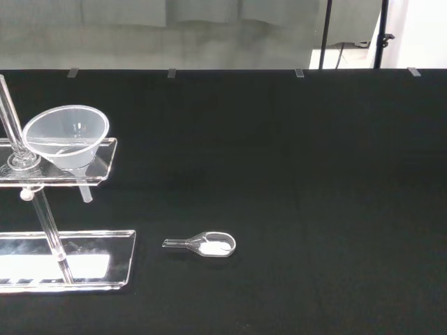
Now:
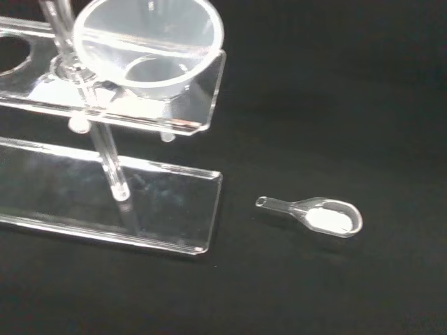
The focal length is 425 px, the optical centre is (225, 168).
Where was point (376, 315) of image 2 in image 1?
[251, 302]
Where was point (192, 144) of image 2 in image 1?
[112, 216]
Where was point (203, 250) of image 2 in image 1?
[124, 282]
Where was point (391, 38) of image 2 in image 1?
[250, 128]
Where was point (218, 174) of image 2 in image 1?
[133, 231]
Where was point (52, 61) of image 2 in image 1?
[8, 157]
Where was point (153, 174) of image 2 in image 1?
[83, 239]
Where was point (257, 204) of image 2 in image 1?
[162, 245]
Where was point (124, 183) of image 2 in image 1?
[60, 246]
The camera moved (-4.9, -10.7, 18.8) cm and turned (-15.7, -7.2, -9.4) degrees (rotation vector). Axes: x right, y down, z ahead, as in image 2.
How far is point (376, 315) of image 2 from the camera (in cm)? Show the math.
Match in image 1: (251, 302)
Lens distortion: small
With the camera's turn undone = (251, 302) rotated by (15.7, 7.2, 9.4) degrees = (291, 189)
Shift in y = 189 − 315 = -126 px
Pixels from centre = 189 − 168 = 21 px
Depth = (focal length × move down − pixels from centre × move ahead) ÷ shift = (425 × (-10.7) − 21 × 18.8) ÷ (-126) = (-4547.5 − 394.8) ÷ (-126) = -4942.3 ÷ (-126) = 39.2 cm
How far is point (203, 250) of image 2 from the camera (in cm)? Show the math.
Match in image 1: (124, 282)
Lens distortion: small
With the camera's turn undone = (124, 282) rotated by (15.7, 7.2, 9.4) degrees = (174, 149)
Shift in y = 149 − 250 = -101 px
Pixels from centre = 149 − 168 = -19 px
Depth = (focal length × move down − pixels from centre × move ahead) ÷ shift = (425 × (-10.7) − (-19) × 18.8) ÷ (-101) = (-4547.5 − (-357.2)) ÷ (-101) = -4190.3 ÷ (-101) = 41.5 cm
